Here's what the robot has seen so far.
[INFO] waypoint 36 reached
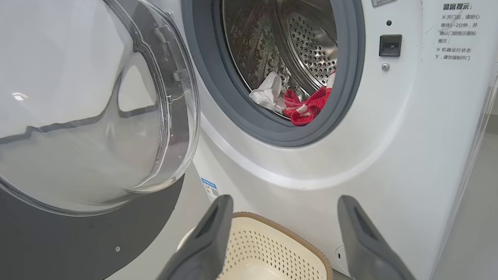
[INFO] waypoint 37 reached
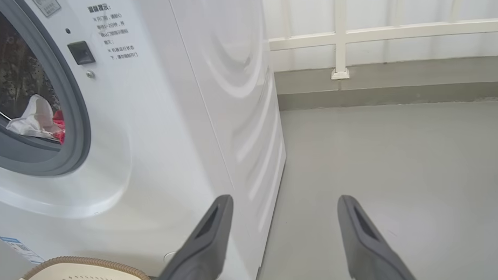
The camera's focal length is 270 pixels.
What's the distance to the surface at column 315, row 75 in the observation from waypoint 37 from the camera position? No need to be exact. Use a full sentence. The z-distance from the camera to the surface at column 315, row 75 in the observation from waypoint 37 is 1.24 m.
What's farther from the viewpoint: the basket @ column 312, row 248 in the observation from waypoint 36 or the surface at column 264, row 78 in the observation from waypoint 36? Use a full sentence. Measured from the camera, the farther of the basket @ column 312, row 248 in the observation from waypoint 36 and the surface at column 264, row 78 in the observation from waypoint 36 is the surface at column 264, row 78 in the observation from waypoint 36.
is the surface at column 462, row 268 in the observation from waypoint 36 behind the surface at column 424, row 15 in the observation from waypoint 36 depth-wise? Yes.
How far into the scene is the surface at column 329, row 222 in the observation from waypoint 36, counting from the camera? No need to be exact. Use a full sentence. The camera is separated from the surface at column 329, row 222 in the observation from waypoint 36 by 0.46 m.
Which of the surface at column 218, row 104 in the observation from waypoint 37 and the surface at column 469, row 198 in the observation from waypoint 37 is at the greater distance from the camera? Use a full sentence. Depth comparison of the surface at column 218, row 104 in the observation from waypoint 37 and the surface at column 469, row 198 in the observation from waypoint 37: the farther is the surface at column 469, row 198 in the observation from waypoint 37.
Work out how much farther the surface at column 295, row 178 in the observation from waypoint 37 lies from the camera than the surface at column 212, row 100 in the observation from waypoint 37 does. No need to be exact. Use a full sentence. The depth of the surface at column 295, row 178 in the observation from waypoint 37 exceeds that of the surface at column 212, row 100 in the observation from waypoint 37 by 0.42 m.
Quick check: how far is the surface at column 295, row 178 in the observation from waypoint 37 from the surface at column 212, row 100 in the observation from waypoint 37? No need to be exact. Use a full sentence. As the crow flies, the surface at column 295, row 178 in the observation from waypoint 37 to the surface at column 212, row 100 in the observation from waypoint 37 is 0.49 m.
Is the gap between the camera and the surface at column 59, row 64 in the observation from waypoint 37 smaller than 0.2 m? No.
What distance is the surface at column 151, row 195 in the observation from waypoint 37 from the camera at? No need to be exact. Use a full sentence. The distance from the camera to the surface at column 151, row 195 in the observation from waypoint 37 is 0.39 m.
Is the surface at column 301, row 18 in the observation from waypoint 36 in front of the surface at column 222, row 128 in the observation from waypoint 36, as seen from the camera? No.
